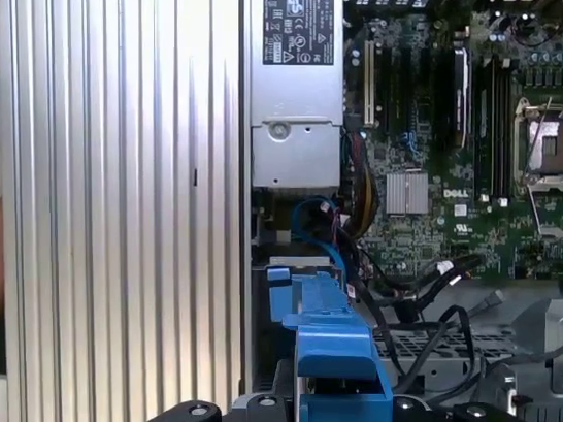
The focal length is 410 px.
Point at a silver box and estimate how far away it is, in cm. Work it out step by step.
Position in the image: (295, 98)
Edge pixels: (252, 93), (341, 93)
Span in the image = 341 - 252 = 89 px
Physical span ≈ 6.3 cm
Distance = focal length · physical span / span in the image = 410 · 6.3 / 89 = 29.0 cm
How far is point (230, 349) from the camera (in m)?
0.466
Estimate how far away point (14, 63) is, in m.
0.449
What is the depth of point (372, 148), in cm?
43.0
